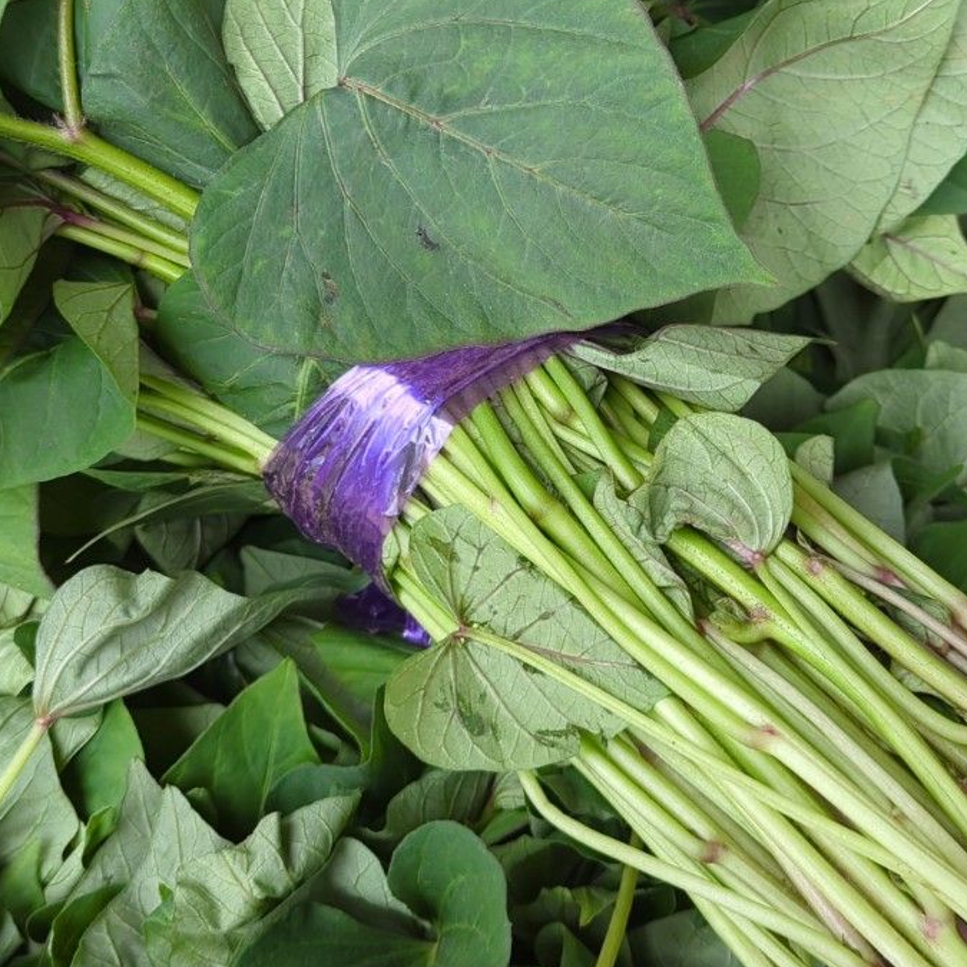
**I want to know how far point [944, 931] is from the purple plastic ribbon seen at [387, 440]. (Unit: millimetres) Number only.**
134

**I want to know how far point [897, 812] is from point [409, 5]. (Unit: millimetres) Number only.**
168

**depth from camera for the purple plastic ribbon seen at [387, 440]
(Unit: millimetres) Number only.**
419

